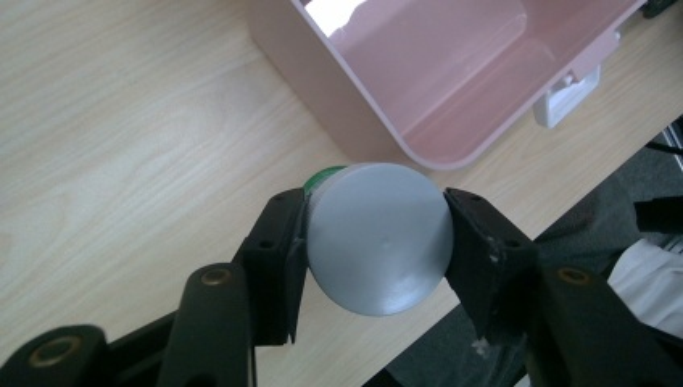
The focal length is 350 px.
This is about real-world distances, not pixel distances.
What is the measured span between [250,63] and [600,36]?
0.213m

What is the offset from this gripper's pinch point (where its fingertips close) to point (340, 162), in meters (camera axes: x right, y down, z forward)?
(-0.010, -0.032, 0.161)

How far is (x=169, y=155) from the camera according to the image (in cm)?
24.7

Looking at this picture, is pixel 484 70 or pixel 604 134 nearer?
pixel 484 70

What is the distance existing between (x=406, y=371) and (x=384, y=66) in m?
0.323

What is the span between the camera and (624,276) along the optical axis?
0.397 m

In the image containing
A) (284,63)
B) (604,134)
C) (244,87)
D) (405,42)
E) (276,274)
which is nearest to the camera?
(276,274)

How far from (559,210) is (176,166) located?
0.333 metres

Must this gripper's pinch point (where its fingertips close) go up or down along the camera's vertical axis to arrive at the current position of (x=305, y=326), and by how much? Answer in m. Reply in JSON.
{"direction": "down", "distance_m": 0.098}

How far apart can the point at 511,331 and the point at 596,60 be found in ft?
0.546

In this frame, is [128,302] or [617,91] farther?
[617,91]

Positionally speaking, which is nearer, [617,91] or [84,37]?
[84,37]

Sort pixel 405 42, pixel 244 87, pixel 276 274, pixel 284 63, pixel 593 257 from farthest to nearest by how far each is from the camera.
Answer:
pixel 593 257 > pixel 405 42 > pixel 244 87 > pixel 284 63 > pixel 276 274

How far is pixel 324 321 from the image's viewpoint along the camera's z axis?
0.281 meters

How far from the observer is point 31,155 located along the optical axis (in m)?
0.227

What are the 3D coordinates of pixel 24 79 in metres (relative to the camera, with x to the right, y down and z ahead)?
(-0.205, -0.074, 0.224)

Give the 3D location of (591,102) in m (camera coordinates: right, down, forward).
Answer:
(0.236, -0.086, 0.328)

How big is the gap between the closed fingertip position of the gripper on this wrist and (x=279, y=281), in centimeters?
4.8

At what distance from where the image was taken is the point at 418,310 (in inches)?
11.80

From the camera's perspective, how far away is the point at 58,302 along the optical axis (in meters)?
0.236

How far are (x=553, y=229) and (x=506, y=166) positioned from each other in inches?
5.55

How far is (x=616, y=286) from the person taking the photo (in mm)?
394

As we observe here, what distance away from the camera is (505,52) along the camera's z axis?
0.300 meters

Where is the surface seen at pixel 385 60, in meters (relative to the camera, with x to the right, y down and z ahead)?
(0.035, -0.105, 0.275)

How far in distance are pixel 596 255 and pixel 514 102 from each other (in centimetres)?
32.3

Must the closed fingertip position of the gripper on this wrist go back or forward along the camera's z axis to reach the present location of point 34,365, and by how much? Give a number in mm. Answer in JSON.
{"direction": "back", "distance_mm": 63}

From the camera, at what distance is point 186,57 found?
0.808ft
